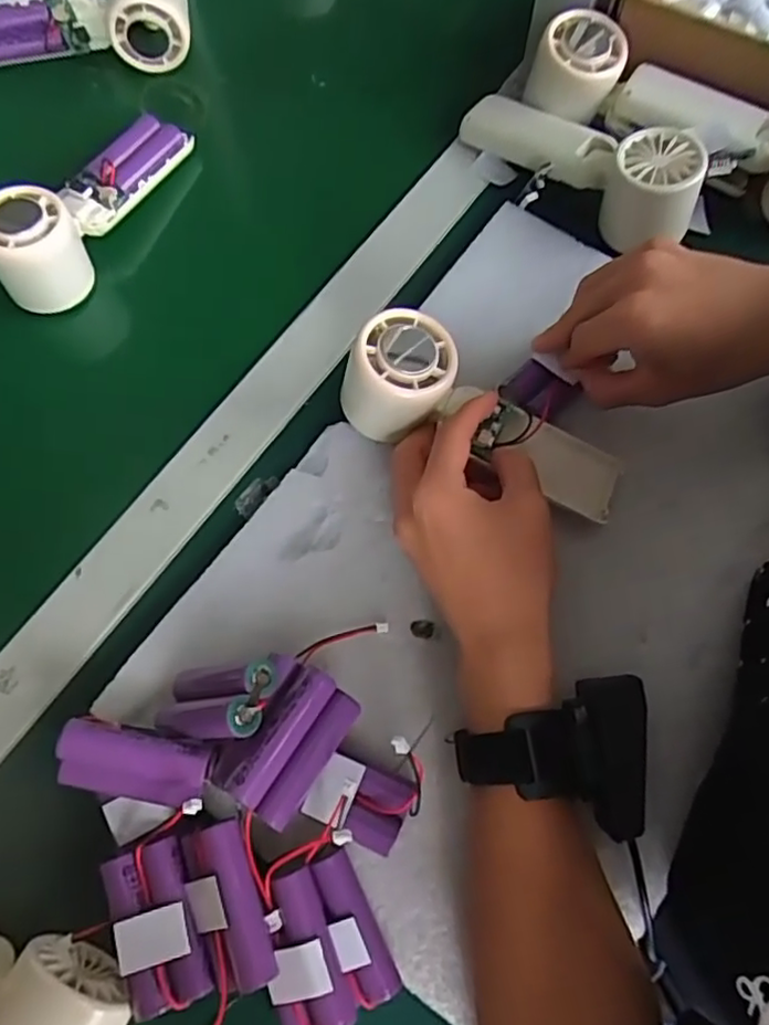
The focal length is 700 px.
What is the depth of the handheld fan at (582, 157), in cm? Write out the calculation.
Endpoints: (458, 133), (704, 179)
Physical size ≈ 16.2 cm
Size in pixels = √((704 - 458)² + (179 - 133)²) = 250 px
Depth = focal length × physical size / size in pixels = 700 × 16.2 / 250 = 45.4 cm
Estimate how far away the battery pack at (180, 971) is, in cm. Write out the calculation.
Endpoints: (130, 850), (170, 1008)
Physical size ≈ 7.2 cm
Size in pixels = √((170 - 130)² + (1008 - 850)²) = 163 px
Depth = focal length × physical size / size in pixels = 700 × 7.2 / 163 = 30.9 cm
